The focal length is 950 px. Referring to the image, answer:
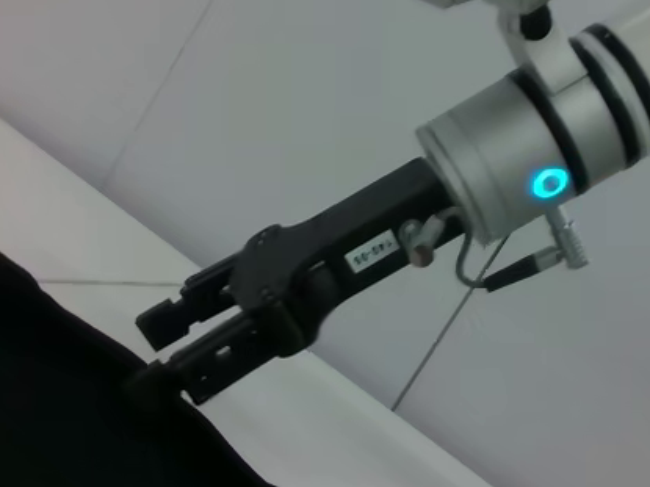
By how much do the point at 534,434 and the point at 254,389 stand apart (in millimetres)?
260

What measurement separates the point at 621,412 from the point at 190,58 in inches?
19.04

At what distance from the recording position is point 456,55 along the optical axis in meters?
0.799

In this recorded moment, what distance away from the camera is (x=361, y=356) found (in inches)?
32.68

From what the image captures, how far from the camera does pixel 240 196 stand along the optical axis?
0.865 metres

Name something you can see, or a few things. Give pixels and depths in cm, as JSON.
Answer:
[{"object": "shirt", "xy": [38, 456], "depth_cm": 39.8}]

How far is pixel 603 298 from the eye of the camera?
76.5cm

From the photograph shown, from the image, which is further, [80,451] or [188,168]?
[188,168]

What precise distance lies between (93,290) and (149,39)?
12.62 inches

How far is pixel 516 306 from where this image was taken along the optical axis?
78.7 cm

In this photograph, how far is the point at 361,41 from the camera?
82.4cm

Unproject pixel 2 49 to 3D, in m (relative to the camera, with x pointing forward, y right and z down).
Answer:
(0.937, -0.316, -0.191)

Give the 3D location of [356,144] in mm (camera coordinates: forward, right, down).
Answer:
(829, 27, -86)

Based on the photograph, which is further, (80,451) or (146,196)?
(146,196)

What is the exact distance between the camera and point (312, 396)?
0.717 m

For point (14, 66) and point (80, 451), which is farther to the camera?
point (14, 66)

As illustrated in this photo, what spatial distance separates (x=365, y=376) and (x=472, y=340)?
9.9 centimetres

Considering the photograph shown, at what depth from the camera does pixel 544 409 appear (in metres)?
0.784
